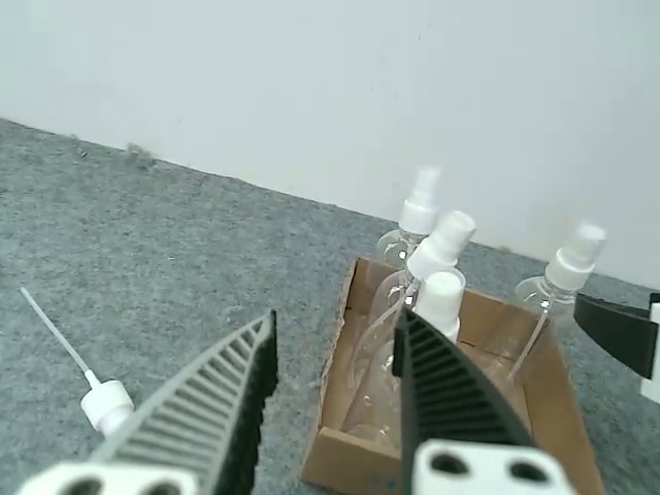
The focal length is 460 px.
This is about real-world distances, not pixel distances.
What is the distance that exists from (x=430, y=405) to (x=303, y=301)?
28.3cm

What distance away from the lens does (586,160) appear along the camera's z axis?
1.494ft

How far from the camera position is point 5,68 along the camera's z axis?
45.3 centimetres

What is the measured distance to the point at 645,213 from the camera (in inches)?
19.04

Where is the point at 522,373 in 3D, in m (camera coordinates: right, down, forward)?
(0.153, 0.098, 0.367)

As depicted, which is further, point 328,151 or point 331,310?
point 328,151

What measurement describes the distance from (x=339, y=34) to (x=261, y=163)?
15.0 cm

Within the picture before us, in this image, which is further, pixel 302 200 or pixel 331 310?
pixel 302 200

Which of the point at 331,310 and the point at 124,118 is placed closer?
the point at 331,310

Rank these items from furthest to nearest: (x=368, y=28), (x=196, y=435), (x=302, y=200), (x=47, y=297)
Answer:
(x=302, y=200)
(x=368, y=28)
(x=47, y=297)
(x=196, y=435)

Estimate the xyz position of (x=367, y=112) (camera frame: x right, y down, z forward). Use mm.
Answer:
(38, -131, 447)

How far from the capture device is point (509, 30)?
0.394 metres

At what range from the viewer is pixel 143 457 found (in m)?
0.079

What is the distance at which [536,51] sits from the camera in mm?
402

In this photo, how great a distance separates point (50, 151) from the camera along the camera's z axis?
0.461 m

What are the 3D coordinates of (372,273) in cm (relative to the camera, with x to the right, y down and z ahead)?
(3.4, 1.9, 35.1)

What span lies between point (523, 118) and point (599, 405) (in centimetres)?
25.7

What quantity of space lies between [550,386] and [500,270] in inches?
6.95

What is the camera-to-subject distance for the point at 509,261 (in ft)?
1.663

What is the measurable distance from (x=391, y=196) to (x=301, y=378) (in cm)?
24.7

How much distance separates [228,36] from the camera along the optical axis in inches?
16.46

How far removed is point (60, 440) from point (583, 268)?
1.006 feet

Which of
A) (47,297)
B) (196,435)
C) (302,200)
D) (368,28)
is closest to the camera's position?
(196,435)
